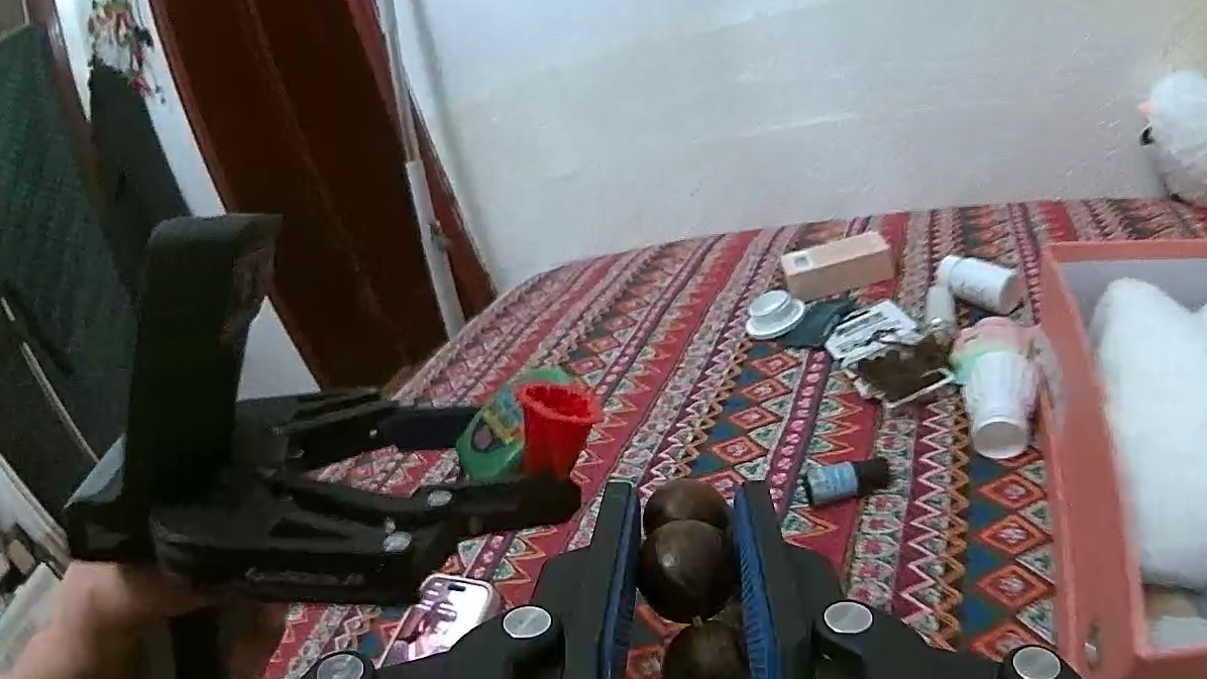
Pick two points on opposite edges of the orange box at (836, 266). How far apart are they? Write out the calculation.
Physical size: about 12.1 cm
Opposite edges: (785, 279), (890, 253)
Size in pixels = sqrt((890 - 785)^2 + (279 - 253)^2) = 108 px
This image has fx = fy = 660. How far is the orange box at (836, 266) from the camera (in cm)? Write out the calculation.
Distance = focal length * physical size / size in pixels = 660 * 12.1 / 108 = 73.9 cm
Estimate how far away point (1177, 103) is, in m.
0.65
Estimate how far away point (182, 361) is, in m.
0.14
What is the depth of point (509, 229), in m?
1.25
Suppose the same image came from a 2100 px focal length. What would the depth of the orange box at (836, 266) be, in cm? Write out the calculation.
Distance = focal length * physical size / size in pixels = 2100 * 12.1 / 108 = 235.3 cm
